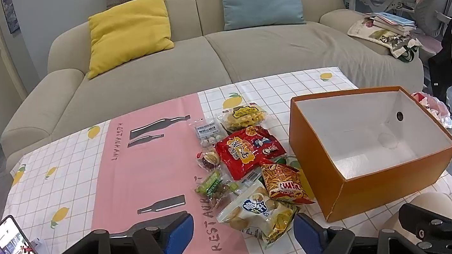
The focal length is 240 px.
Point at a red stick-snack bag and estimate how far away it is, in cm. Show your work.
Position in the image: (242, 150)
Opposite edges: (224, 163), (272, 135)
Apparent size = √((272 − 224)² + (163 − 135)²) = 56 px
Actual size ≈ 11.6 cm
Distance = focal length × actual size ÷ apparent size = 240 × 11.6 ÷ 56 = 49.7 cm
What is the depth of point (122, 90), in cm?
78.3
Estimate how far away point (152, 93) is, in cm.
74.5
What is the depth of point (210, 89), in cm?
72.6
